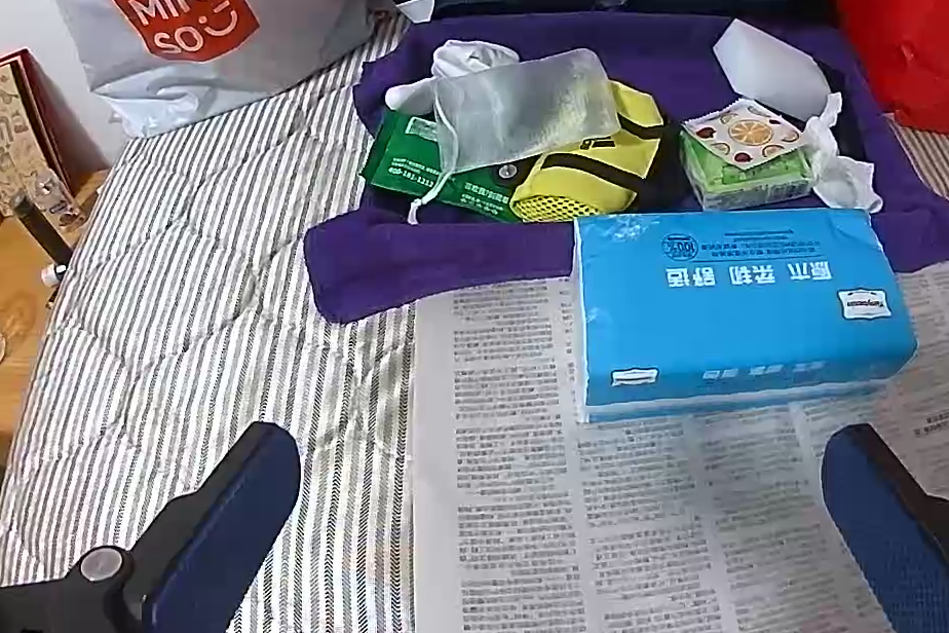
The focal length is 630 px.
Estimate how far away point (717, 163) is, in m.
0.358
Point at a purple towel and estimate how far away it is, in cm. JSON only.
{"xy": [407, 254], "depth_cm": 32.2}
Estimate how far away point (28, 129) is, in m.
0.561
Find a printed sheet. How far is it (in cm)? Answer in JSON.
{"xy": [674, 542], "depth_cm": 25.5}
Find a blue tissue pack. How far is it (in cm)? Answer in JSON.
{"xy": [741, 310], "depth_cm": 26.3}
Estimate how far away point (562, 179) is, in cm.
33.4
